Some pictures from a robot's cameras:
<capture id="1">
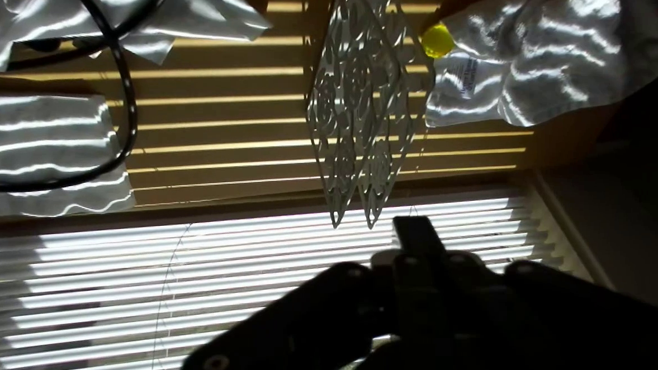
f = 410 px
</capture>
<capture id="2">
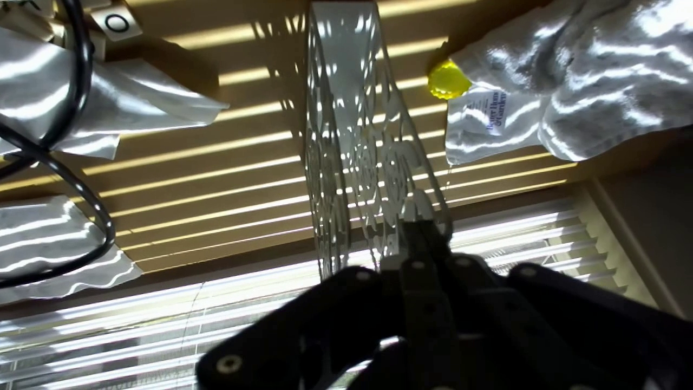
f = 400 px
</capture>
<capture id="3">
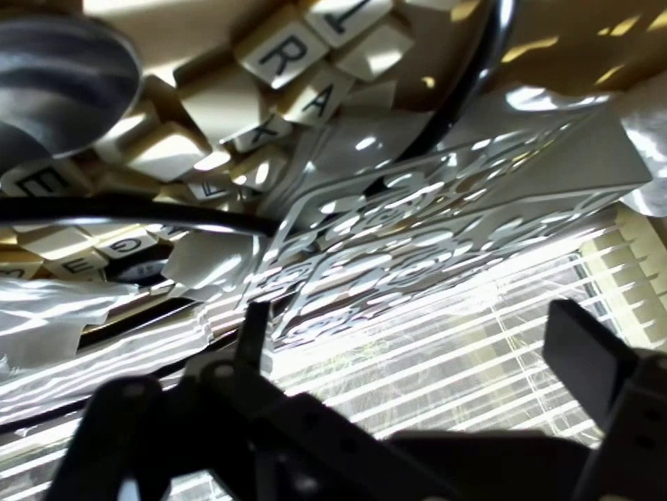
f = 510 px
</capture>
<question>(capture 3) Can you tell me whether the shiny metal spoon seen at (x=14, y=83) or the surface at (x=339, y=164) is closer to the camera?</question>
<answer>The nearer one is the shiny metal spoon seen at (x=14, y=83).</answer>
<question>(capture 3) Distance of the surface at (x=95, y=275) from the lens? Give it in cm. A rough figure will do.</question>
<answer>20 cm.</answer>
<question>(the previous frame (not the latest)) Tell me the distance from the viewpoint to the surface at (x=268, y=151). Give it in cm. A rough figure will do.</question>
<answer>I'd estimate 33 cm.</answer>
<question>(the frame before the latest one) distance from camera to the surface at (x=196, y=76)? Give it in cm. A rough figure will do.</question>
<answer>It's about 26 cm away.</answer>
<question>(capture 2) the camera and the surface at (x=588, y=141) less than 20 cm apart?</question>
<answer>no</answer>
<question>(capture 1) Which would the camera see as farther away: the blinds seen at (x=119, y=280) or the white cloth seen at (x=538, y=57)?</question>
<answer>The farther one is the blinds.</answer>
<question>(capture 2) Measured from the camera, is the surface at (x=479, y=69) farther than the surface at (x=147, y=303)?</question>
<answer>no</answer>
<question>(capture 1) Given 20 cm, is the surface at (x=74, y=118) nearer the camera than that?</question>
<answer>no</answer>
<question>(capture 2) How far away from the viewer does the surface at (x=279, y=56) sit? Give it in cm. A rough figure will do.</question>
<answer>Roughly 26 cm.</answer>
